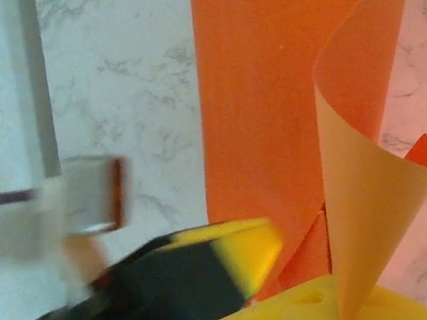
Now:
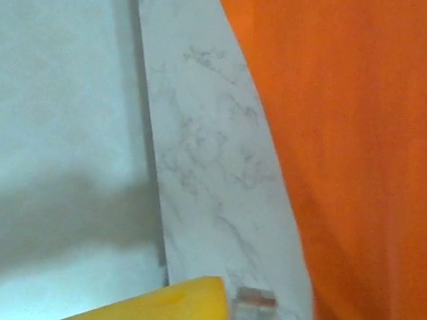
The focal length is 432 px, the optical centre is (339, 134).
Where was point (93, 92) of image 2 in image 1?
out of view
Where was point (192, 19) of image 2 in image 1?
[106, 38]
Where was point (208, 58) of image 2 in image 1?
[124, 66]
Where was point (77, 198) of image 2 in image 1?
out of view
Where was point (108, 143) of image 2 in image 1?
[6, 161]
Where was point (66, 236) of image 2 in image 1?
out of view
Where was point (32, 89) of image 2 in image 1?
out of view
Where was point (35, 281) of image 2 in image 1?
out of view
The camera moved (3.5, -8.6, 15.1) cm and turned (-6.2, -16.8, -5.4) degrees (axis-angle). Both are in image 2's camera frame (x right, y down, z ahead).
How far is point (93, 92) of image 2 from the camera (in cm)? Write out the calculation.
Match in image 1: out of view, so can't triangulate
Depth ≈ 59.9 cm
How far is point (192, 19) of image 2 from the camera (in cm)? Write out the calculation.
Match in image 1: (106, 38)
Lens distortion: small
Corrected for the turn = (106, 38) rotated by (6.2, 16.8, 5.4) degrees = (257, -15)
Parallax in x = 257 - 192 = 65 px
Pixels from centre = 257 - 339 = -82 px
Depth = (focal length * move right - pixels from centre * move ahead) / parallax = (432 * 3.5 - (-82) * 15.1) / 65 = (1512 - (-1238.2)) / 65 = 2750.2 / 65 = 42.3 cm
